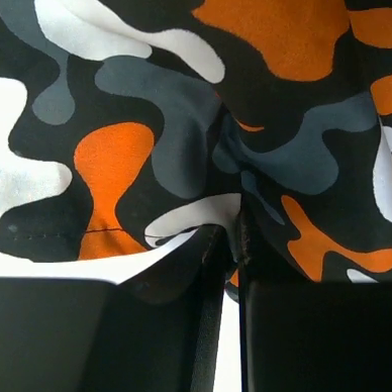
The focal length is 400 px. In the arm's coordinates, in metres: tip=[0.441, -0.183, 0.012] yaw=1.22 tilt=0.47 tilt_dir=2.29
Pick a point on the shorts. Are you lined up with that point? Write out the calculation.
Shorts: pixel (258, 121)
Going straight down, the gripper lands at: (229, 205)
Gap right in the image ≈ 0.008 m
Gap up in the image ≈ 0.037 m
Image right, in the arm's axes = (cos(yaw), sin(yaw)) = (cos(1.22), sin(1.22)) = (0.344, 0.939)
Image up, in the arm's axes = (-sin(yaw), cos(yaw)) = (-0.939, 0.344)
Move = gap right × image right + gap up × image up = 0.008 × (0.344, 0.939) + 0.037 × (-0.939, 0.344) = (-0.032, 0.020) m
Target = tip + move = (0.441, -0.183) + (-0.032, 0.020) = (0.409, -0.163) m
Distance to move = √((-0.032)² + 0.020²) = 0.038 m
Lined up (within 0.02 m)? 0.038 ≥ 0.02, so no
